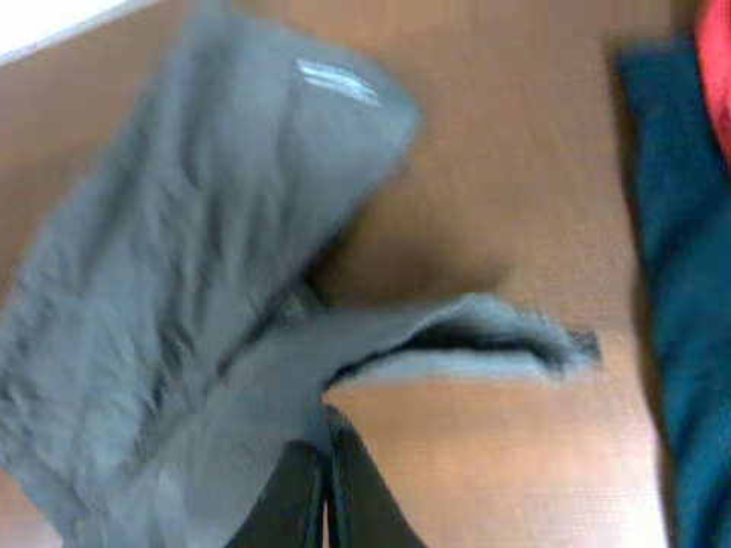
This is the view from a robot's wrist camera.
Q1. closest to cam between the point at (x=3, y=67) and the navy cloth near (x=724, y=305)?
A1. the navy cloth near (x=724, y=305)

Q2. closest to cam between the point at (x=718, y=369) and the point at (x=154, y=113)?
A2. the point at (x=718, y=369)

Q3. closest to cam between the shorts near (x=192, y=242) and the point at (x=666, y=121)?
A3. the point at (x=666, y=121)

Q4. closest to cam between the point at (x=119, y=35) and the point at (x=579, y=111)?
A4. the point at (x=579, y=111)

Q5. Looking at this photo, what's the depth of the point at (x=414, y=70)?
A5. 430 millimeters

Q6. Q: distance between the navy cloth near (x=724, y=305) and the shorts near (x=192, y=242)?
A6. 405 millimeters

